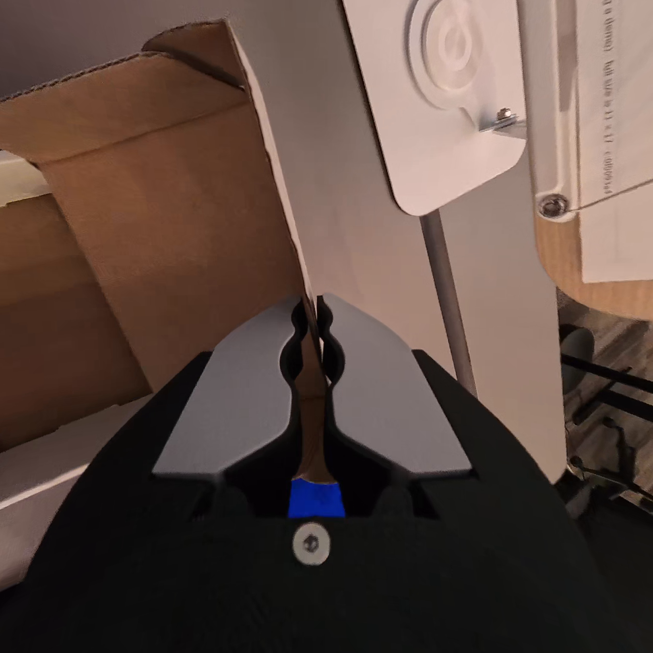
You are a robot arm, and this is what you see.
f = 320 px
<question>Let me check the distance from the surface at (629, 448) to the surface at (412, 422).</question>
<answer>About 324.0 centimetres.</answer>
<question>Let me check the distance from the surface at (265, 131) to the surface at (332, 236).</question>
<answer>About 15.8 centimetres.</answer>
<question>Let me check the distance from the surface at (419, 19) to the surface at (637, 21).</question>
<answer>About 17.0 centimetres.</answer>
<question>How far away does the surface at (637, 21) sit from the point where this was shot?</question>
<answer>About 12.1 centimetres.</answer>
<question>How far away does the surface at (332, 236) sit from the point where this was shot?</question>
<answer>About 26.5 centimetres.</answer>
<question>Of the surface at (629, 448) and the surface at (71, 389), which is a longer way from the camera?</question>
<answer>The surface at (629, 448).</answer>
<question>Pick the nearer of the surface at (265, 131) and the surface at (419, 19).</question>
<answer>The surface at (265, 131).</answer>
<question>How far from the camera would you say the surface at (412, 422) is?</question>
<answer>About 7.6 centimetres.</answer>
